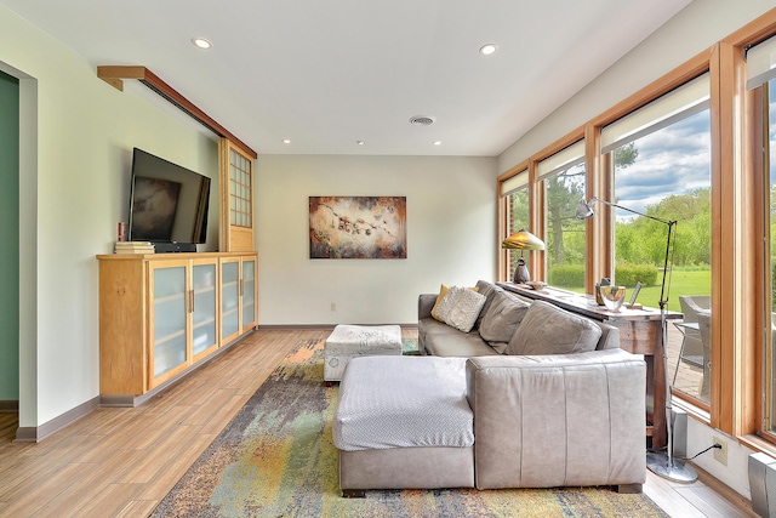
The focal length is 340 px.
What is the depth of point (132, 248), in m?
2.748
